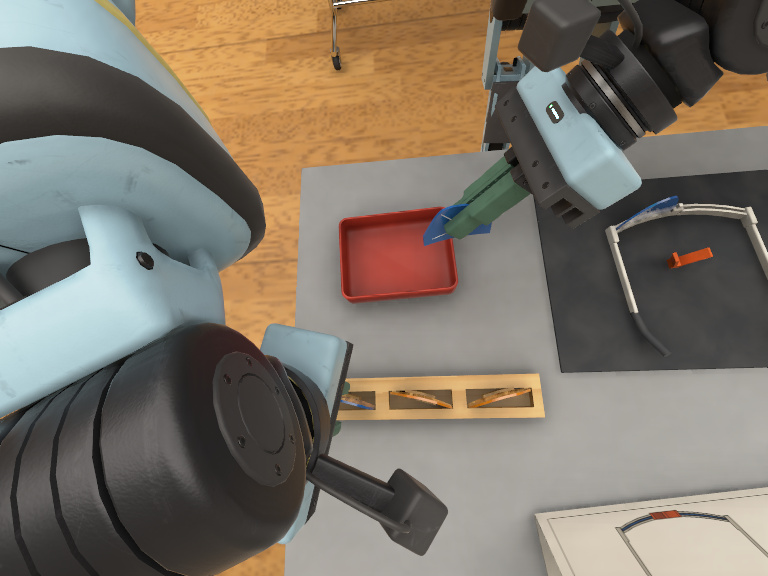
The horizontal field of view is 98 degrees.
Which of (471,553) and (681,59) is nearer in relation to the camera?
(681,59)

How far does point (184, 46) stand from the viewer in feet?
5.816

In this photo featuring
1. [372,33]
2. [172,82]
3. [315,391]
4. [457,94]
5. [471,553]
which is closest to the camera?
[172,82]

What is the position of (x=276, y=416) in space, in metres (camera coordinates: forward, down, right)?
(0.111, 0.043, -0.036)

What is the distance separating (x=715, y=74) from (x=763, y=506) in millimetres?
361

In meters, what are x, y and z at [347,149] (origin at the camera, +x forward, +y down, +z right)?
(1.497, -0.622, -0.164)

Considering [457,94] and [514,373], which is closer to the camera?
[514,373]

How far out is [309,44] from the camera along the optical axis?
5.511ft

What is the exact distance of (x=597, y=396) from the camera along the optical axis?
1.135 ft

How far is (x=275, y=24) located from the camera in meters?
1.740

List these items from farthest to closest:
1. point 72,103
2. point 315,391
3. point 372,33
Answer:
point 372,33 > point 315,391 > point 72,103

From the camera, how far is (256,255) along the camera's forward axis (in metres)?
1.414

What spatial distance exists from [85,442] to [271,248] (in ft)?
4.644

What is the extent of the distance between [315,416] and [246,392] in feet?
0.212

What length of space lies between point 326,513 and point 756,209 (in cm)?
57.5

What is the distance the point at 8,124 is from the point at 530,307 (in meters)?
0.395

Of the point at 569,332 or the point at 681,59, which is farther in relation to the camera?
the point at 569,332

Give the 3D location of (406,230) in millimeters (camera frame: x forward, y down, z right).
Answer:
(412, -71, 28)

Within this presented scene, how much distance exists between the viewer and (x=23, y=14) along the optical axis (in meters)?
0.080

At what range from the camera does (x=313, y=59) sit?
1.652 metres

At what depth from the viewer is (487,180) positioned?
0.274 m

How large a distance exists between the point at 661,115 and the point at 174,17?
252.4 centimetres

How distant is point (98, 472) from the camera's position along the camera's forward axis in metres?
0.073
